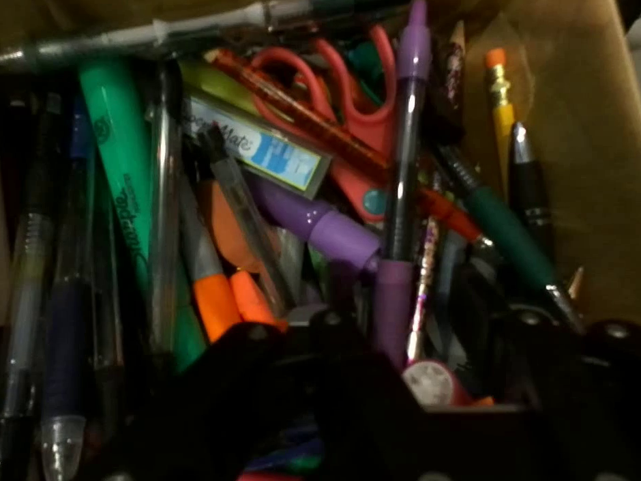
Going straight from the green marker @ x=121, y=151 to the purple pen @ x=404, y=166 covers 9.5 centimeters.
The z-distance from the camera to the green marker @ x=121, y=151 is 16.8 centimeters.
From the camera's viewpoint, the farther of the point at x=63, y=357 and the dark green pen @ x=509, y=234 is the dark green pen @ x=509, y=234.
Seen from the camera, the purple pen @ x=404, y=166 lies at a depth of 16.8 centimeters.
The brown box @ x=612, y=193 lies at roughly 15.5 centimeters from the camera.
